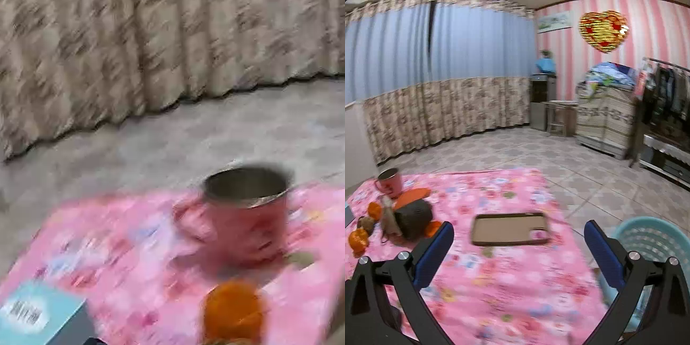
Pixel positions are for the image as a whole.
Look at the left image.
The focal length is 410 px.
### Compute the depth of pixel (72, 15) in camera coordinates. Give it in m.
2.028 meters.

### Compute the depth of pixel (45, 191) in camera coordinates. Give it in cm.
172.0 centimeters.

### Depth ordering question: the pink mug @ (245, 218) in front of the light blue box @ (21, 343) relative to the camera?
No.

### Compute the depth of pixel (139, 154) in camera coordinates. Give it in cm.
190.5 centimeters.

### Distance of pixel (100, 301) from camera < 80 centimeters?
Yes.

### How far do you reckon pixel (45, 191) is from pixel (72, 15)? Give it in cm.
95.5 centimeters.

